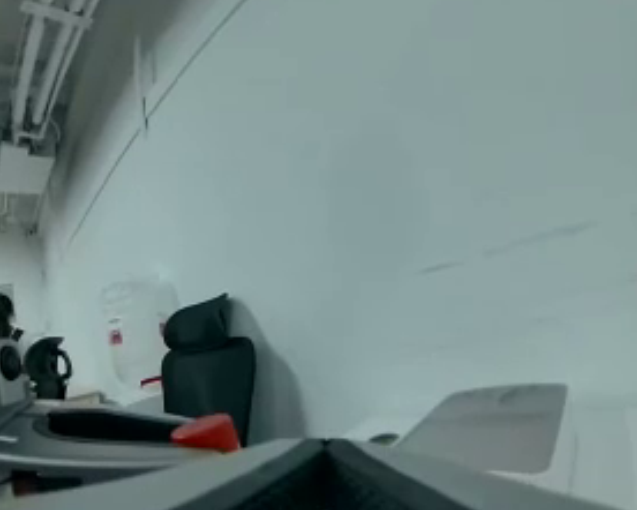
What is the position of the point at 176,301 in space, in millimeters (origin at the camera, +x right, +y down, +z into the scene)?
(-601, 194, 1412)

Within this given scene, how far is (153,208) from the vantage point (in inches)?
60.85

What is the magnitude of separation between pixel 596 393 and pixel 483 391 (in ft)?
0.68

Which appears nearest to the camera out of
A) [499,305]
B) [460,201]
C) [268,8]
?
[499,305]

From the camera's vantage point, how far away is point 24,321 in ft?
12.58

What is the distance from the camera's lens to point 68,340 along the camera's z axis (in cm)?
311.7

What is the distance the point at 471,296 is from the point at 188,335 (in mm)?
921

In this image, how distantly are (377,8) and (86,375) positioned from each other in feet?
11.02

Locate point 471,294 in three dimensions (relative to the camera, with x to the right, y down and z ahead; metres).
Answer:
(0.295, 0.075, 0.633)

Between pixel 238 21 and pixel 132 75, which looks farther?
pixel 132 75

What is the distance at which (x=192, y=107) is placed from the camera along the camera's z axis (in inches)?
51.41

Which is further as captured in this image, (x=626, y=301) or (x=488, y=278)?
(x=488, y=278)

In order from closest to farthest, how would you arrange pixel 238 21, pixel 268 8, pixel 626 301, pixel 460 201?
1. pixel 626 301
2. pixel 460 201
3. pixel 268 8
4. pixel 238 21

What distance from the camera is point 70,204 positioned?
108.22 inches

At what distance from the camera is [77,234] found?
2.58 meters

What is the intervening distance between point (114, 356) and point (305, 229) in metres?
1.01

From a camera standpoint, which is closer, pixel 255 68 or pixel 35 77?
pixel 255 68

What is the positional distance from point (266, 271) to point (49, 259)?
4060mm

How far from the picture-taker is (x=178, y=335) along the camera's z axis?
3.817 ft

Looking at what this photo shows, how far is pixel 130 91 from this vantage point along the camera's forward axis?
177.8cm

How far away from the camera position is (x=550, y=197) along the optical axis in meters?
0.54

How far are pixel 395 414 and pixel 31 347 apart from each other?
127.8cm

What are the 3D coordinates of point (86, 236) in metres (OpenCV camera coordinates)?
(-1.760, -0.146, 2.379)
